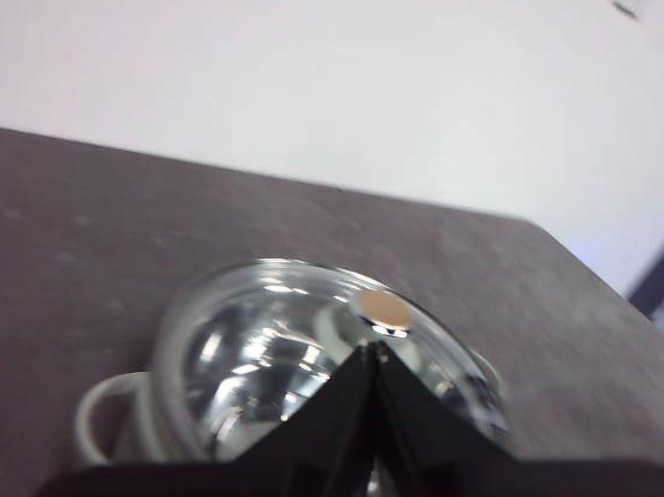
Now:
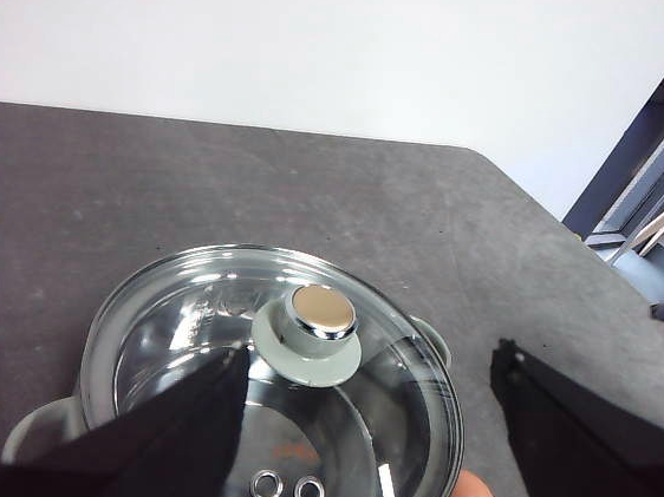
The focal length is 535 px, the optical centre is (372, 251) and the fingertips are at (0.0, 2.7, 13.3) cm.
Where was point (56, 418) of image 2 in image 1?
[128, 390]
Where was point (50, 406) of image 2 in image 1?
[123, 377]
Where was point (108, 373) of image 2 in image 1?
[180, 354]
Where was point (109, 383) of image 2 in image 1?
[180, 364]
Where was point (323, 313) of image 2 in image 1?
[385, 313]
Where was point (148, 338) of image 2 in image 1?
[217, 343]
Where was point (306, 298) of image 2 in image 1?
[370, 299]
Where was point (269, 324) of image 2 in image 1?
[332, 325]
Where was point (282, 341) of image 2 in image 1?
[343, 339]
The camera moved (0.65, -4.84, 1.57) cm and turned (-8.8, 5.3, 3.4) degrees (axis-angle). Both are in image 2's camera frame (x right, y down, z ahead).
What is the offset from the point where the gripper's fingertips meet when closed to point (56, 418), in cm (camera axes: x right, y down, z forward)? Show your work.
In image 1: (128, 390)
Lens distortion: small
Corrected for the turn = (128, 390) rotated by (8.8, -5.3, -3.4) degrees = (81, 325)
Shift in y = 325 − 418 = -93 px
Pixels from centre = 325 − 251 = 74 px
Depth = (focal length × move down − pixels from centre × move ahead) ÷ shift = (535 × (-4.84) − 74 × 1.57) ÷ (-93) = (-2589.4 − 116.18) ÷ (-93) = -2705.58 ÷ (-93) = 29.1 cm
Right of the camera = (x − centre x) × depth ÷ focal length = (56 − 372) × 29.1 ÷ 535 = -17.2 cm
Down from the camera = (y − centre y) × depth ÷ focal length = (418 − 251) × 29.1 ÷ 535 = 9.1 cm
Offset = (right, down, depth) − fingertips = (-17.2, 9.1, 29.1) − (0.0, 2.7, 13.3) = (-17.2, 6.4, 15.8) cm
If I closed now, would that point be between the fingertips? no
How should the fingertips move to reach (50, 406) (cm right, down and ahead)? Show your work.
In image 1: (123, 377)
Lens distortion: small
Corrected for the turn = (123, 377) rotated by (8.8, -5.3, -3.4) degrees = (73, 313)
Shift in y = 313 − 406 = -93 px
Pixels from centre = 313 − 251 = 62 px
Depth = (focal length × move down − pixels from centre × move ahead) ÷ shift = (535 × (-4.84) − 62 × 1.57) ÷ (-93) = (-2589.4 − 97.34) ÷ (-93) = -2686.74 ÷ (-93) = 28.9 cm
Right of the camera = (x − centre x) × depth ÷ focal length = (50 − 372) × 28.9 ÷ 535 = -17.4 cm
Down from the camera = (y − centre y) × depth ÷ focal length = (406 − 251) × 28.9 ÷ 535 = 8.4 cm
Offset = (right, down, depth) − fingertips = (-17.4, 8.4, 28.9) − (0.0, 2.7, 13.3) = (-17.4, 5.7, 15.6) cm
If I closed now, would that point be between the fingertips? no
